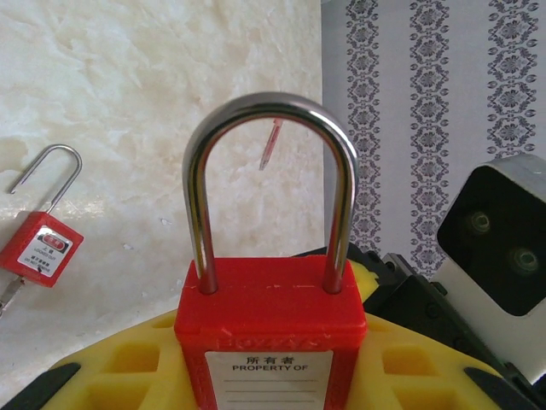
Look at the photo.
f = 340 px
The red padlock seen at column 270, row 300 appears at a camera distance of 7.0cm.
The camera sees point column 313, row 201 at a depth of 68.8cm.
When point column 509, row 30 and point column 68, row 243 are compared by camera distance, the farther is point column 509, row 30.
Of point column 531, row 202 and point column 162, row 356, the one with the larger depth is point column 531, row 202.
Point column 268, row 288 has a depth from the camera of 7.3cm.
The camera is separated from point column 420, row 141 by 68.1cm.
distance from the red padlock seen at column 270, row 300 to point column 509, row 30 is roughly 75.2cm
